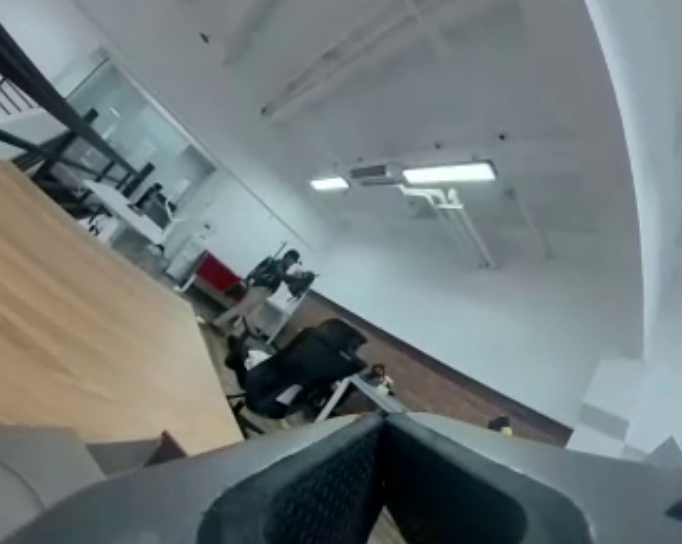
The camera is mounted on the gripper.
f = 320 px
Looking through the camera, the surface at <86, 283> is about 2.0 ft away.
The distance of the surface at <209, 243> from the surface at <600, 302> is about 18.1 ft.
The estimated depth of the surface at <413, 207> from the camera is 15.0 ft.
The vector from the surface at <413, 207> to the surface at <657, 230> has a length of 11.2 ft.
Given the surface at <209, 243> and the surface at <600, 302>, the farther one from the lens is the surface at <209, 243>.
The surface at <115, 113> has a depth from the camera of 17.3 ft.
Checking the surface at <398, 92> against the surface at <657, 230>, the one with less depth is the surface at <657, 230>.
